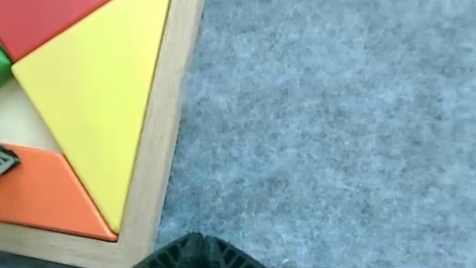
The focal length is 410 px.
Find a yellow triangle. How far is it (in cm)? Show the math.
Pixel: (87, 79)
Endpoints: (12, 67), (147, 97)
Size in the image = √((147 − 12)² + (97 − 67)²) = 138 px
Real size ≈ 4.7 cm
Distance from the camera = focal length × real size / size in the image = 410 × 4.7 / 138 = 14.0 cm
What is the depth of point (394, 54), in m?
0.141
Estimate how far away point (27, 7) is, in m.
0.140
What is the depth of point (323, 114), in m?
0.140
